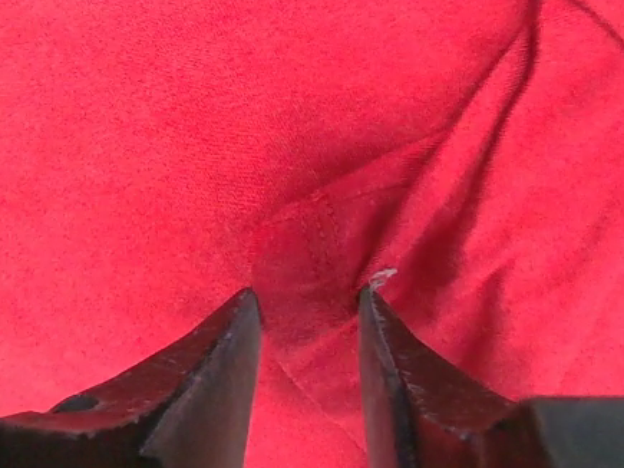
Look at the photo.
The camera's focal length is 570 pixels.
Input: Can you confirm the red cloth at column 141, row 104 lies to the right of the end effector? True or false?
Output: False
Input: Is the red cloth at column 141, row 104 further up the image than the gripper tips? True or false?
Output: True
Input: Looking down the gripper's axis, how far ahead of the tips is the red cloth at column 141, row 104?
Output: 2.2 cm
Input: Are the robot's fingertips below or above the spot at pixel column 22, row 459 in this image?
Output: Above
